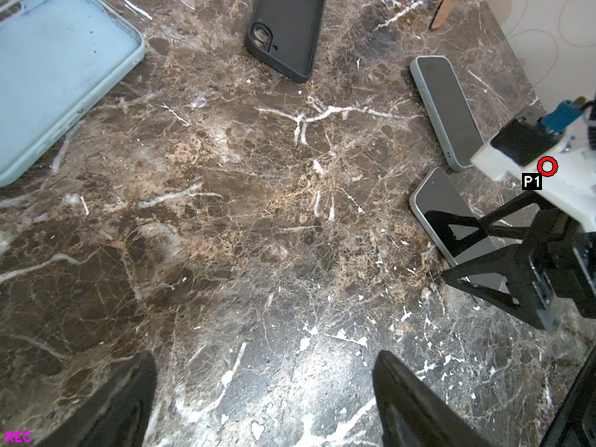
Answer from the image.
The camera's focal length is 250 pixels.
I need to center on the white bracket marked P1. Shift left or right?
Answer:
right
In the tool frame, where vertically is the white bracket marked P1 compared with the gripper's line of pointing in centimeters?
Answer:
4.1 centimeters up
